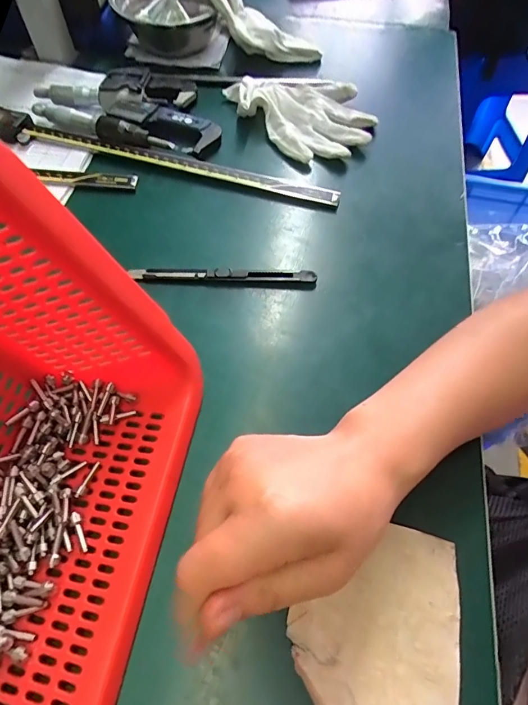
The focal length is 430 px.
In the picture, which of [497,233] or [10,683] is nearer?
[10,683]

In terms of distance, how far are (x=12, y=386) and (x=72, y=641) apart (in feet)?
0.479

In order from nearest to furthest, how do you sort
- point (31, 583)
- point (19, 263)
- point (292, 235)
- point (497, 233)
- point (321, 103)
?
point (19, 263), point (31, 583), point (292, 235), point (321, 103), point (497, 233)

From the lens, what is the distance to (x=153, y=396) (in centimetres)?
28.1

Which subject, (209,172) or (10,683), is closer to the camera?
(10,683)

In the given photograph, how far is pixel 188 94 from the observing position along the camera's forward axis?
426 millimetres

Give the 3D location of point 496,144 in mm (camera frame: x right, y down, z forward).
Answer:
(775, -694, 1421)

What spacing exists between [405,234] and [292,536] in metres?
0.281

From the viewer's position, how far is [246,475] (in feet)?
0.597

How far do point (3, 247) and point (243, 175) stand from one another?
244mm

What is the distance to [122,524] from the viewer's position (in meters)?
0.245

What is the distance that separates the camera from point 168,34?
17.37 inches

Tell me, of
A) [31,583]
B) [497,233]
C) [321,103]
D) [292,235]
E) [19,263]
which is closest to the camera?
[19,263]

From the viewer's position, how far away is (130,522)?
245 millimetres

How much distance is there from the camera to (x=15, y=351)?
0.260 meters

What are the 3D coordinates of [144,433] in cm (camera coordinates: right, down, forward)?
(-7.6, 5.1, 27.1)

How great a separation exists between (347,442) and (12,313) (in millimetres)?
191

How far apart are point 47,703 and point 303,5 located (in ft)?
2.261

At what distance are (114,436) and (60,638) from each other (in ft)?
0.355

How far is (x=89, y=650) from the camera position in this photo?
8.49 inches

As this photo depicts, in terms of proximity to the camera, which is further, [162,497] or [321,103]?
[321,103]

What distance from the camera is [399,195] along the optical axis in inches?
15.46

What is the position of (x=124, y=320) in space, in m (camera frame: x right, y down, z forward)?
(-0.077, -0.018, 0.235)
